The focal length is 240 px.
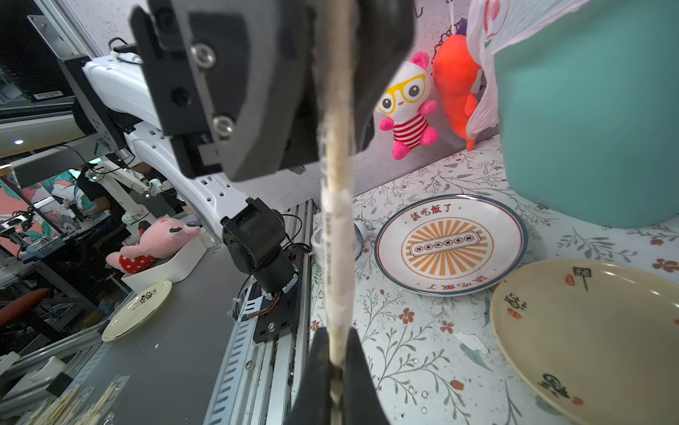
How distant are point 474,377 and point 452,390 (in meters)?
0.02

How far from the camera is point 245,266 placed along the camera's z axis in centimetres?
36.8

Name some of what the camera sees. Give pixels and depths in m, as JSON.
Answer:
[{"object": "cream plate", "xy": [588, 331], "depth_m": 0.211}, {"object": "white patterned plate", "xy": [451, 244], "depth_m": 0.350}]

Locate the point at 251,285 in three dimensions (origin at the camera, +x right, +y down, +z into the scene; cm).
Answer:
(-17.3, 14.6, 48.3)

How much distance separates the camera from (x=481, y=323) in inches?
10.01

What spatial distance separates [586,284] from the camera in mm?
237

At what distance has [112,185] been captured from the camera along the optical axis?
1014 millimetres

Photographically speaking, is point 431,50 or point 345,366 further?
point 431,50

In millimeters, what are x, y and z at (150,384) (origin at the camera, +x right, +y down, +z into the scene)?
(-295, 259, 374)

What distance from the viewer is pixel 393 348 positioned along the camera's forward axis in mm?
270

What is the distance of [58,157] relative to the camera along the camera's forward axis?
0.64 meters

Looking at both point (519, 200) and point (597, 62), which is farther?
point (519, 200)

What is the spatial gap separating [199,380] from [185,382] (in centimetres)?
2.5

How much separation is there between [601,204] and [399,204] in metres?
0.29

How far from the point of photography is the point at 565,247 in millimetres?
285

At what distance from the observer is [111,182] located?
1012 millimetres

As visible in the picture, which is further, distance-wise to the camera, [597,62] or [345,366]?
[597,62]

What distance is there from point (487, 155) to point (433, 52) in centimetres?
25.1
